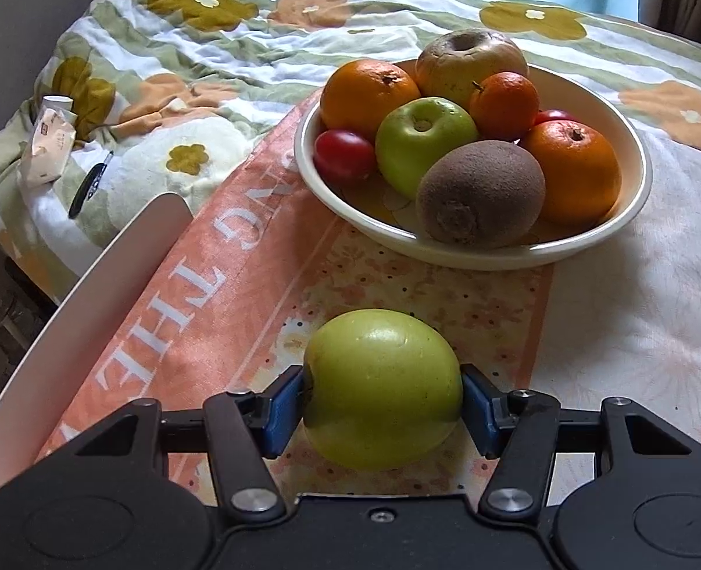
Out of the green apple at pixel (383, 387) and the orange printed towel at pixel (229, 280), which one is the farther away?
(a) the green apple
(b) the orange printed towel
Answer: b
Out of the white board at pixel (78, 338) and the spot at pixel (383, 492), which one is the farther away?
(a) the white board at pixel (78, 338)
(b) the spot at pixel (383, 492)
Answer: a
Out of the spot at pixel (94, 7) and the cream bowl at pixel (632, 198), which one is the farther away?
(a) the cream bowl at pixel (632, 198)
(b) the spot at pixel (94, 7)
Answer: b
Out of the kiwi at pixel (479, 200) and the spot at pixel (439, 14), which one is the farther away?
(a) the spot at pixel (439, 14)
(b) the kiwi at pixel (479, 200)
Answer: a
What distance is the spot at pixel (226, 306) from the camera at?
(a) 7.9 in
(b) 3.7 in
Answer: a
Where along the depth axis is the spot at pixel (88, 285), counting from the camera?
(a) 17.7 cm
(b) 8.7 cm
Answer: a
